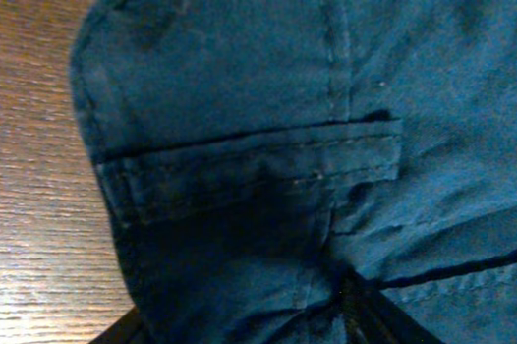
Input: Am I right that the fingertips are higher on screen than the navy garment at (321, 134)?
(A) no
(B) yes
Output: A
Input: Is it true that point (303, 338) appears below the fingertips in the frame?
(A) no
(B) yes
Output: B
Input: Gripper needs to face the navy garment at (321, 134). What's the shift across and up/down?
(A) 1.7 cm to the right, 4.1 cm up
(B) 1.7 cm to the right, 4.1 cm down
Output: A
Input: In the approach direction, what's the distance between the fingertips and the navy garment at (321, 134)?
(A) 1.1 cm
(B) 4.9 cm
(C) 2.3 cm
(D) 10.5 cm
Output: C
